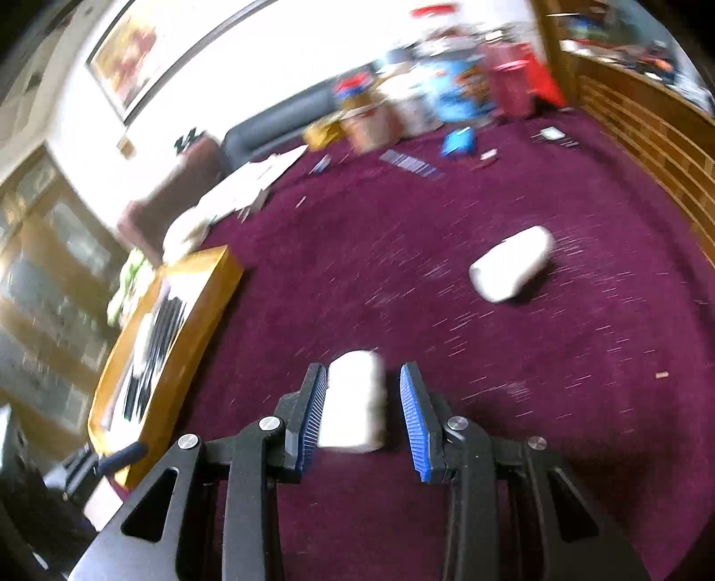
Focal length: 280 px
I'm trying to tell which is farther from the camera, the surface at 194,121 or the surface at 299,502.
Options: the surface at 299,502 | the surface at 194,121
the surface at 194,121

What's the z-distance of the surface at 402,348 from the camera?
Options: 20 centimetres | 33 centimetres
20 centimetres

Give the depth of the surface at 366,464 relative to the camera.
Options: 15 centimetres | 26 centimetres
15 centimetres

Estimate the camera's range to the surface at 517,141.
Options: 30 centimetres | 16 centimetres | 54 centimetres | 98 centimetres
30 centimetres

